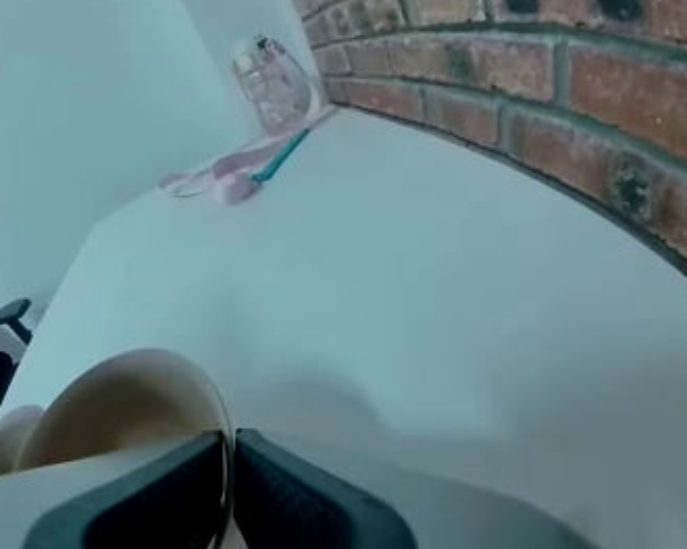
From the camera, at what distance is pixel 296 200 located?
13.81 inches

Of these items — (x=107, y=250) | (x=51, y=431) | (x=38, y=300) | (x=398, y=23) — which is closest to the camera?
(x=51, y=431)

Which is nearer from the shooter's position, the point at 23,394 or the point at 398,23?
the point at 23,394

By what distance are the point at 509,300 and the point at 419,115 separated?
0.293m

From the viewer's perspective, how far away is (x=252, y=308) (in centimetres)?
23.8

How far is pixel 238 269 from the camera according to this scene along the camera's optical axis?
0.282 metres

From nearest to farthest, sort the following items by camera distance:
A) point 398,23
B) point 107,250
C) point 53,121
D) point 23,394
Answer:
point 23,394 → point 398,23 → point 107,250 → point 53,121

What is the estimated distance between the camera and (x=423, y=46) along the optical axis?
310mm

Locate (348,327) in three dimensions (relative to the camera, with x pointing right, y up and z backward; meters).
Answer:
(0.004, -0.034, -0.206)

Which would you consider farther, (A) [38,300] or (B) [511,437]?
(A) [38,300]

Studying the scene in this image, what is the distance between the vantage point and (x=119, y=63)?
20.39 inches

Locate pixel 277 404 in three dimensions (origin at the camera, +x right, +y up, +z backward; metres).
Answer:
(-0.035, -0.077, -0.174)

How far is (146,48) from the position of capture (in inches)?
20.84

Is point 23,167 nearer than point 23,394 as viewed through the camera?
No

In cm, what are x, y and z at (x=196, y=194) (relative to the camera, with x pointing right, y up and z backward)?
(-23.4, 13.6, -46.6)

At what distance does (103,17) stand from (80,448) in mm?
856

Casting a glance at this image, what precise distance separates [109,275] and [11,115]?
2.091 feet

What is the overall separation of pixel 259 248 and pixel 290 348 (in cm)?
13.0

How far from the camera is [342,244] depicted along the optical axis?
27.1cm

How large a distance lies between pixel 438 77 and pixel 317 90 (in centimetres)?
28.1

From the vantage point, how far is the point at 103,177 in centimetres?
63.2

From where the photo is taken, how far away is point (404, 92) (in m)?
0.391

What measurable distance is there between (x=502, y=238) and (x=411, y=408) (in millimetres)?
142
